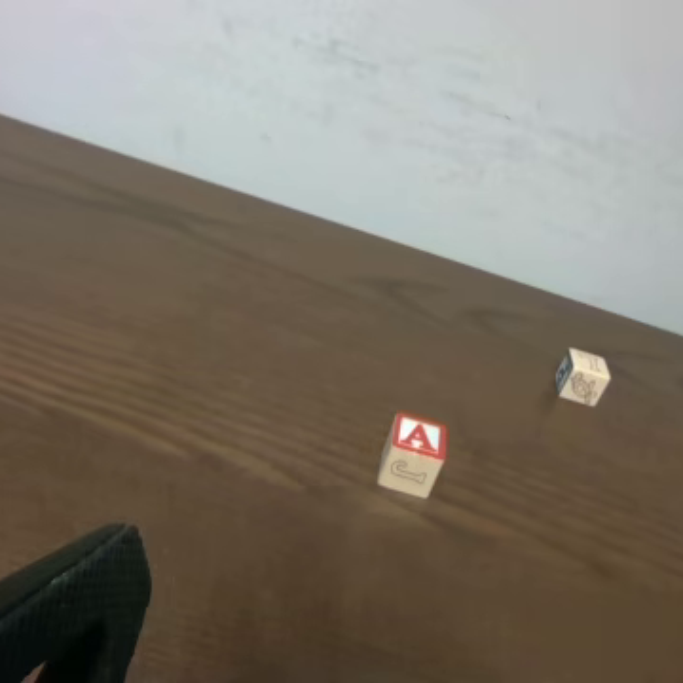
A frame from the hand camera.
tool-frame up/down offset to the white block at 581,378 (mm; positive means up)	-154
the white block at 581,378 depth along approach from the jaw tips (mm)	329
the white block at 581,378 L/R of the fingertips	right
